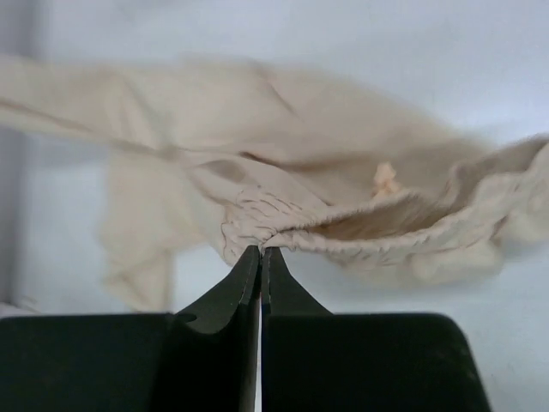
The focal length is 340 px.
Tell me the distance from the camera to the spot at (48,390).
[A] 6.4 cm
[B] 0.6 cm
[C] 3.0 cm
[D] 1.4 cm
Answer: [C]
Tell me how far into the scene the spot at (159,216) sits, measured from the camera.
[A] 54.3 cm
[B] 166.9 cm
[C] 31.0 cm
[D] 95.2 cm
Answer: [A]
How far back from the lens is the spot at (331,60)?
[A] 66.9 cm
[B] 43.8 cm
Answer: [B]
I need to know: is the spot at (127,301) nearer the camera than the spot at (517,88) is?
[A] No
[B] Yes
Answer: [A]
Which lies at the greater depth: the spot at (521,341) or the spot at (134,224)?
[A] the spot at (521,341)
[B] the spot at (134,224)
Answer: [B]
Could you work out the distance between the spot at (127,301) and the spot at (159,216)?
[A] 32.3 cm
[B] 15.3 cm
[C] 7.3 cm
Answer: [B]
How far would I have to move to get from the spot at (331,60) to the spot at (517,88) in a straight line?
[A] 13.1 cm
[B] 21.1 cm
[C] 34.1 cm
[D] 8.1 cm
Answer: [B]
